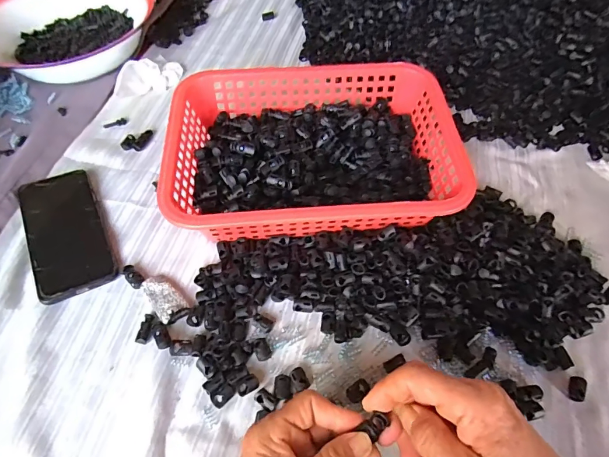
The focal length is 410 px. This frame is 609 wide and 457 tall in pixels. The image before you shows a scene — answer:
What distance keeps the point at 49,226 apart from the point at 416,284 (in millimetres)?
389

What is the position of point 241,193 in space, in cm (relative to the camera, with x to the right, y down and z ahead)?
(-6.4, -3.6, 40.9)

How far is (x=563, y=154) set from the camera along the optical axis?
498 millimetres

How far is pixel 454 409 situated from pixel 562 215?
12.53 inches

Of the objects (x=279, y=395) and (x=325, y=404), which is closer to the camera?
(x=325, y=404)

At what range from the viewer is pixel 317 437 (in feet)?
0.909

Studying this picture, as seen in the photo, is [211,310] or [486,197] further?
[486,197]

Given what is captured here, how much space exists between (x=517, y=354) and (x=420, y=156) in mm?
228

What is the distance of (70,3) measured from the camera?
642 mm

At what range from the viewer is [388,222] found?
41.1 centimetres

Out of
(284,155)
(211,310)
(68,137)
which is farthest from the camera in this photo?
(68,137)

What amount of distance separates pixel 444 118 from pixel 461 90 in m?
0.151

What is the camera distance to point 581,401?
351mm

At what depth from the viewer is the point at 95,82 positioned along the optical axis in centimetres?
57.3

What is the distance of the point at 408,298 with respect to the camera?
386 millimetres

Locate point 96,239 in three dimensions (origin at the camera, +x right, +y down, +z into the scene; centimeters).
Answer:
(-22.2, 1.2, 43.3)

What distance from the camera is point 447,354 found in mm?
364

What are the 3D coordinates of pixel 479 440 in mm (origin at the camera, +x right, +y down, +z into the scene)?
(95, 115, 220)

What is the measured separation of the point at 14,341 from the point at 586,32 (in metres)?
0.731

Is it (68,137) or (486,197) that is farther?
(68,137)

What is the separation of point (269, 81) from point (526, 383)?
0.412 meters

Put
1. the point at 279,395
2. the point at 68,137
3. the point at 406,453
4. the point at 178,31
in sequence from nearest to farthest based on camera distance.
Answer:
the point at 406,453, the point at 279,395, the point at 68,137, the point at 178,31

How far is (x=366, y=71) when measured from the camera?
47.9 cm
